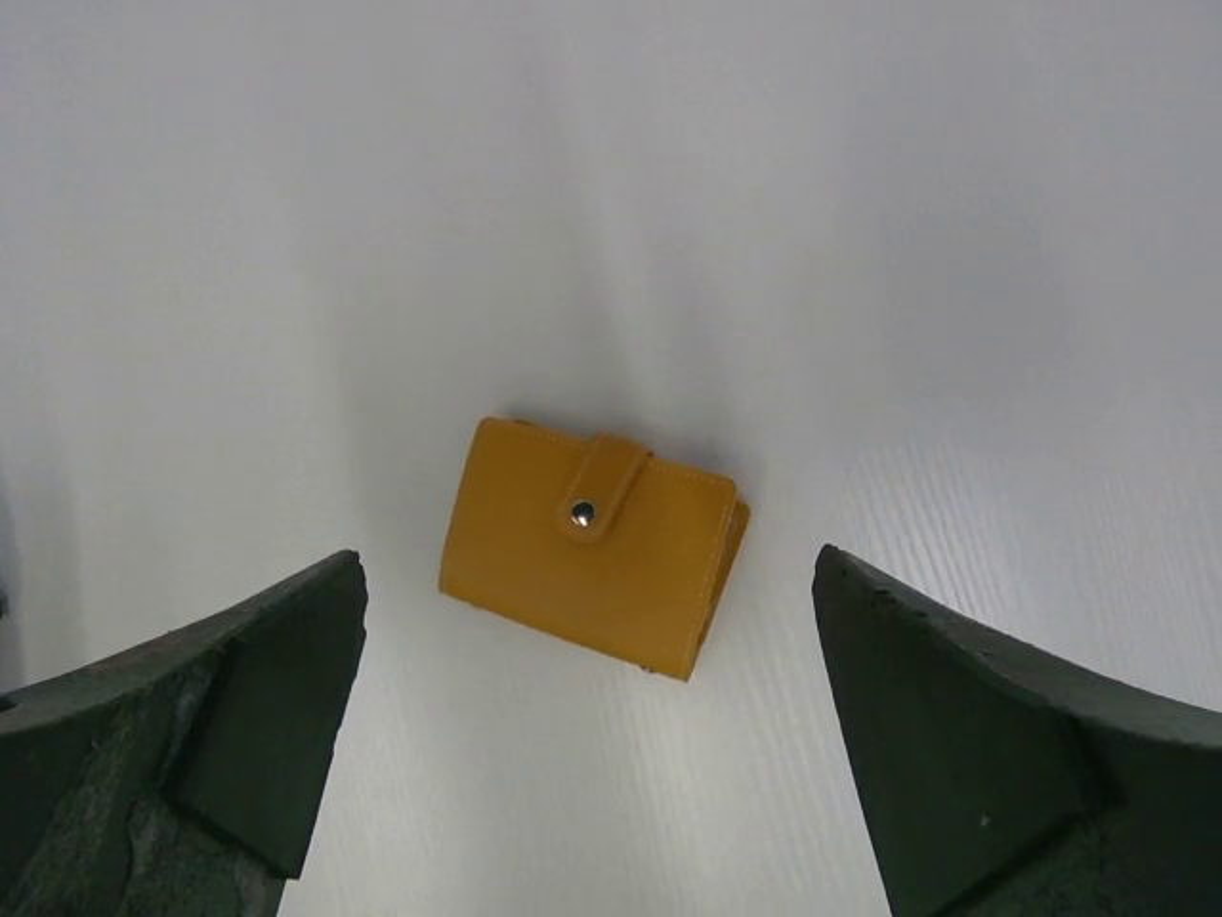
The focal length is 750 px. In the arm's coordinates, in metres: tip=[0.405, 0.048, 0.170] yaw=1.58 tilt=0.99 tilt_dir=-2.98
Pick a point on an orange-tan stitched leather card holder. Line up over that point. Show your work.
Orange-tan stitched leather card holder: at (600, 543)
Spot straight below the gripper: (672, 556)
Error right in the picture ~ -0.027 m
Error up in the picture ~ 0.004 m
Picture right, in the arm's axes = (cos(yaw), sin(yaw)) = (cos(1.58), sin(1.58)) = (-0.009, 1.000)
Picture up, in the arm's axes = (-sin(yaw), cos(yaw)) = (-1.000, -0.009)
Move = error right * picture right + error up * picture up = -0.027 * (-0.009, 1.000) + 0.004 * (-1.000, -0.009) = (-0.004, -0.027) m
Target = tip + move = (0.405, 0.048) + (-0.004, -0.027) = (0.401, 0.021) m
Distance to move = sqrt((-0.004)**2 + (-0.027)**2) = 0.027 m
Lined up to begin with (within 0.02 m)? 0.027 >= 0.02, so no
